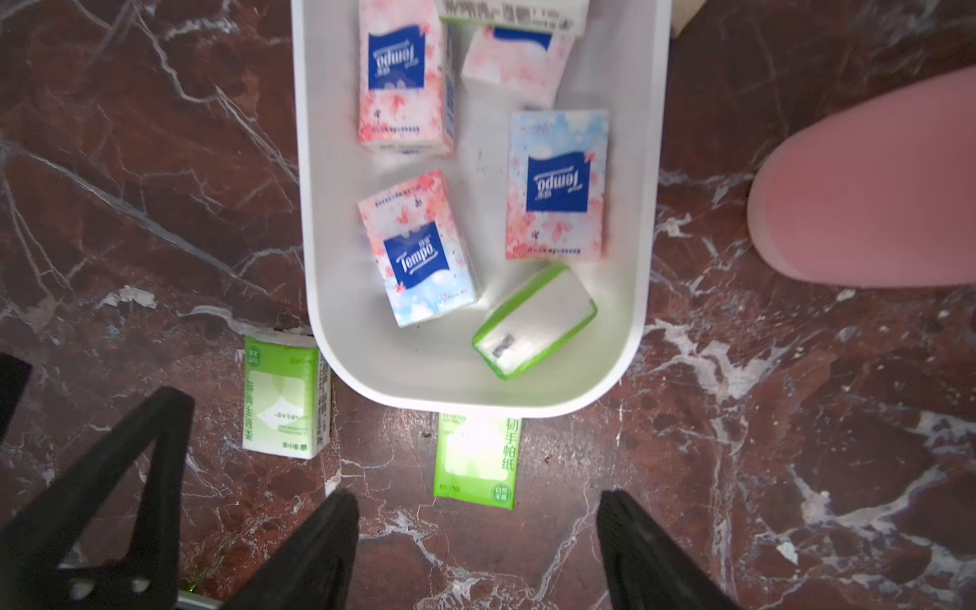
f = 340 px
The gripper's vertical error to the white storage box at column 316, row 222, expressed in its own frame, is 4.6 cm up.
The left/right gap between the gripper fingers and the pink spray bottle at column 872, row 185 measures 15.5 cm right.
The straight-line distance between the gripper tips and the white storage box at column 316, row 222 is 14.3 cm.
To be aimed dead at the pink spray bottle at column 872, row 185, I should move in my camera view up.
